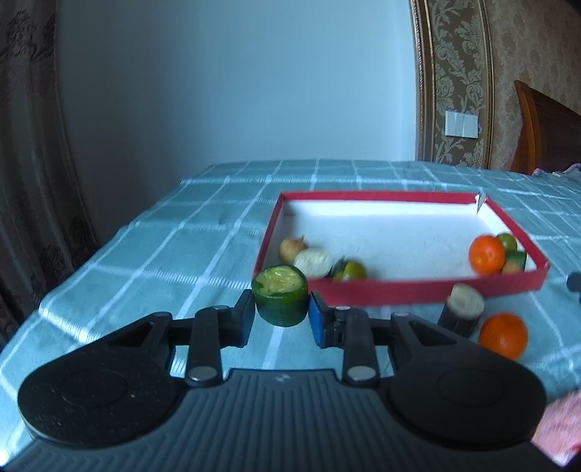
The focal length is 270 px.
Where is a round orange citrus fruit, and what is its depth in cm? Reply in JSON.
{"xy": [487, 256], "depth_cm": 21.6}
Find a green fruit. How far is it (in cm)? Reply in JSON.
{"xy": [279, 289], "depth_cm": 13.2}
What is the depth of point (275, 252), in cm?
30.1
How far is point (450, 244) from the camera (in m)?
0.292
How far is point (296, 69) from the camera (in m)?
0.743
